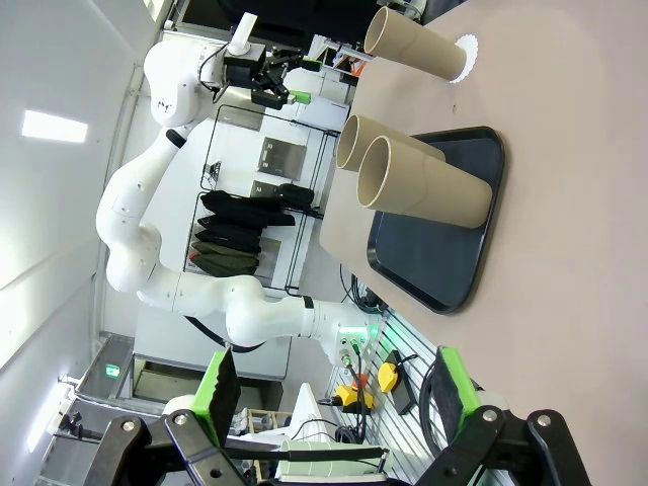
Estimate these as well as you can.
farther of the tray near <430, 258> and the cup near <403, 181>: the tray
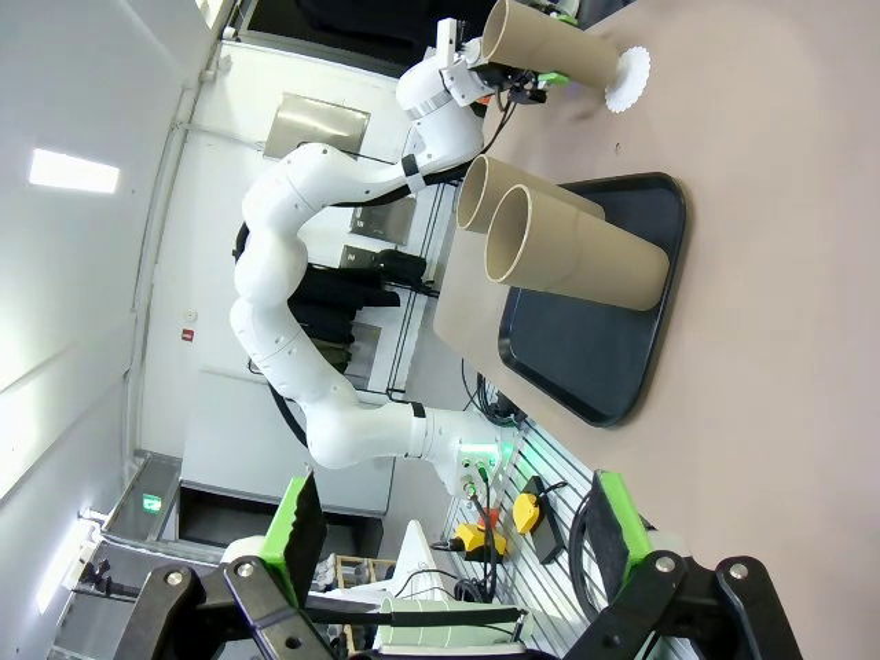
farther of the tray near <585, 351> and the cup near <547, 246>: the tray
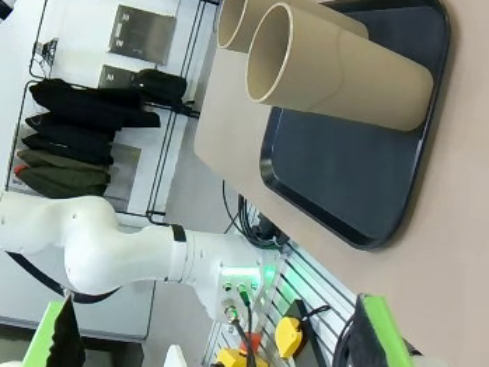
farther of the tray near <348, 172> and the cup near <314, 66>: the tray
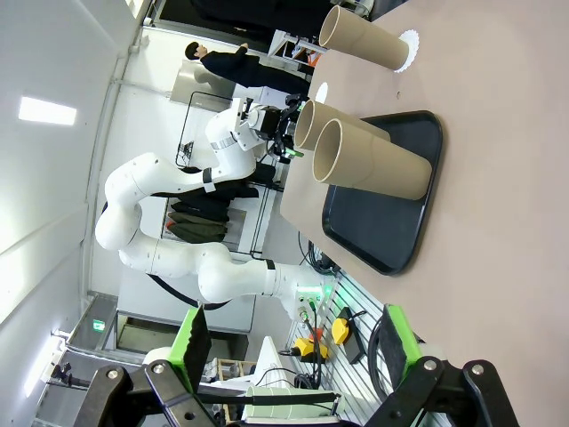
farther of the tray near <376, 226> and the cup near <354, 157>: the tray
